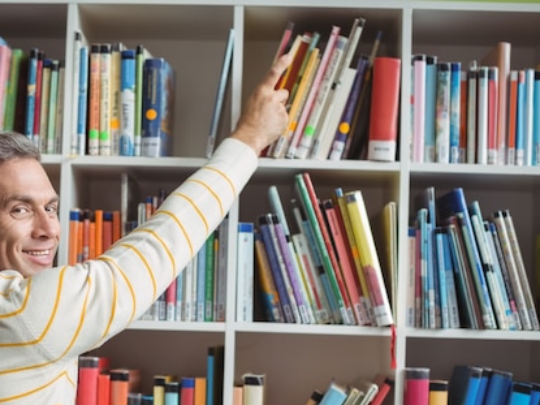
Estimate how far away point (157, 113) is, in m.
2.244
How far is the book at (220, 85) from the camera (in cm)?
216.9
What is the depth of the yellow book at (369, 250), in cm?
212.9
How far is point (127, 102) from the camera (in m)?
2.230
